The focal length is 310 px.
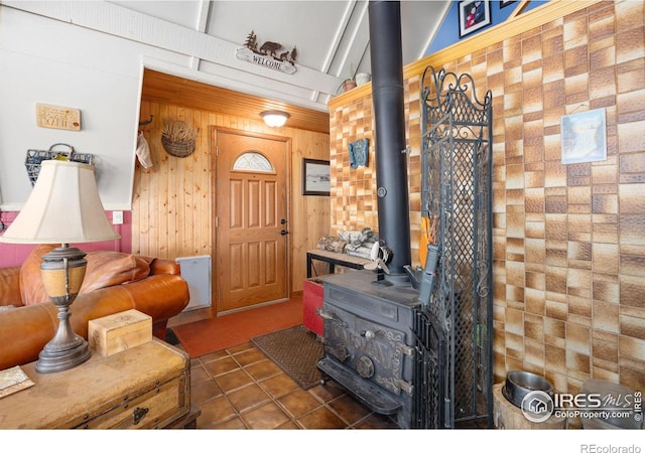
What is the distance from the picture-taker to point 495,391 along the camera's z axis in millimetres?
1604

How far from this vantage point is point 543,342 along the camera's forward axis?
1.61 m

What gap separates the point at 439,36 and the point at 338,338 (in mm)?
2939

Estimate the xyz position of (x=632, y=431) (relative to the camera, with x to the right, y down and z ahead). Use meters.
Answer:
(1.07, 0.71, 1.08)

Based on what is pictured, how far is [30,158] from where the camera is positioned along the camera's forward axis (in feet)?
7.38

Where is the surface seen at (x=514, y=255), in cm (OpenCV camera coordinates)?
(105, 16, 171)

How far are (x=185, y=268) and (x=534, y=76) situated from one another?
10.4ft

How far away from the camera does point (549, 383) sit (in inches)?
62.0

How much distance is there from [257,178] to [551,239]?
2.98 meters

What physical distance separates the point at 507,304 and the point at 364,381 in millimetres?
909

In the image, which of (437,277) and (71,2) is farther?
(71,2)

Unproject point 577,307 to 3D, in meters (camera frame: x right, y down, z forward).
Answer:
(1.22, 0.39, 1.49)

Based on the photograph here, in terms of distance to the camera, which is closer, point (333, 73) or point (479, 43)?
point (479, 43)

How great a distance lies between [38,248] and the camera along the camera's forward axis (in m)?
2.43

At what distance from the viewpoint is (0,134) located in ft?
6.98

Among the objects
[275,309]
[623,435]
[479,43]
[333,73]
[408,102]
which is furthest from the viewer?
[275,309]

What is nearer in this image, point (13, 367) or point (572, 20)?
point (13, 367)

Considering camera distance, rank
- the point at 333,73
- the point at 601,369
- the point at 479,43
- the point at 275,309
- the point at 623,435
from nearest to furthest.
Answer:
the point at 623,435, the point at 601,369, the point at 479,43, the point at 333,73, the point at 275,309

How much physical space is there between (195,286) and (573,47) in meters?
3.41

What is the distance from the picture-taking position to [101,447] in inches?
39.6

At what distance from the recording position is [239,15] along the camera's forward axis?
2.39 m

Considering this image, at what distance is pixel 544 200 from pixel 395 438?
4.37ft

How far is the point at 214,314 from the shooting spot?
343 cm
